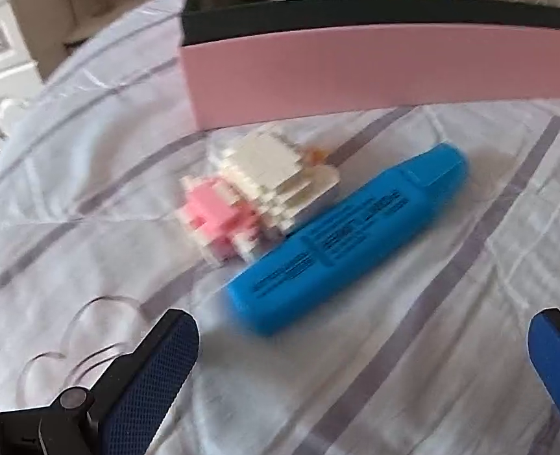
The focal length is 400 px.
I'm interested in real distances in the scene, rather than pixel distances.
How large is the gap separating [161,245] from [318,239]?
0.059 m

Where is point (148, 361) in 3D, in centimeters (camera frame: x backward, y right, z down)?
(-9.1, -3.3, 3.2)

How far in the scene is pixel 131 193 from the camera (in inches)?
6.40

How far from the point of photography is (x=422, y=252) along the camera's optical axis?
0.136 m

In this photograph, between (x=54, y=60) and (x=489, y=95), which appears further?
(x=54, y=60)

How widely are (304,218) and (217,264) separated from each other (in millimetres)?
35

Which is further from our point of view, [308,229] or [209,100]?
[209,100]

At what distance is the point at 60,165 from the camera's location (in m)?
0.176

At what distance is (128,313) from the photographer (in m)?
0.130

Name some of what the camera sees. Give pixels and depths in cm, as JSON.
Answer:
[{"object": "blue marker", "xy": [350, 248], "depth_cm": 12.7}, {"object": "bed", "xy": [370, 420], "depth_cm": 10.5}, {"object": "box", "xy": [415, 73], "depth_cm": 17.0}]

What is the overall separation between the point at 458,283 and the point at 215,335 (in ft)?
0.273

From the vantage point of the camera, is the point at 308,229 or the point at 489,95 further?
the point at 489,95

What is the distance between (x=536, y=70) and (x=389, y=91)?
8.6 cm

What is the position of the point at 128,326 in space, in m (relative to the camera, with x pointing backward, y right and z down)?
(-0.128, -0.053, 0.034)

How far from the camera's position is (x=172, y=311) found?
0.364ft

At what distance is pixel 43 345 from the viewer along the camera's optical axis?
12.4 cm

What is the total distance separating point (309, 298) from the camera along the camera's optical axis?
0.123 metres

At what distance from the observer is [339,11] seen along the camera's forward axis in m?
0.146
